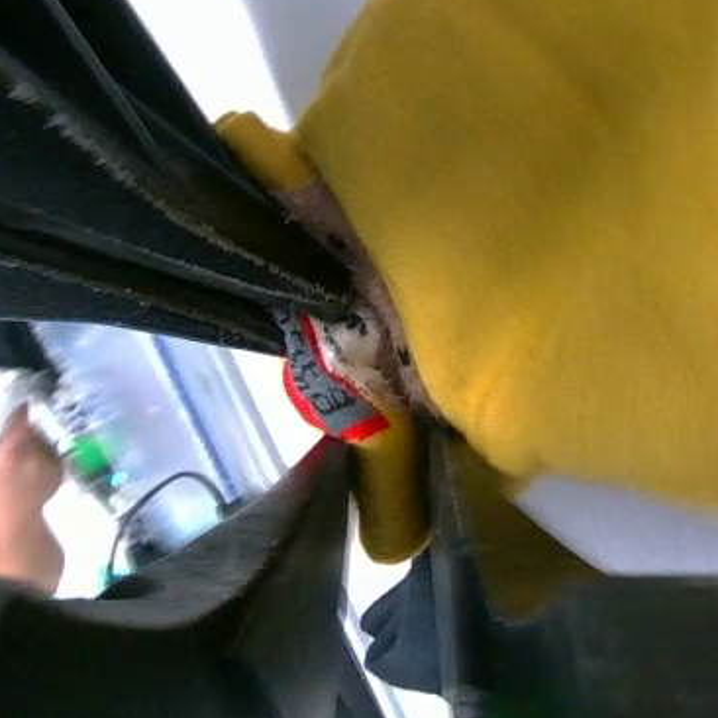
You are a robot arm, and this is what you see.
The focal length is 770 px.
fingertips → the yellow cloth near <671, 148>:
8.3 cm
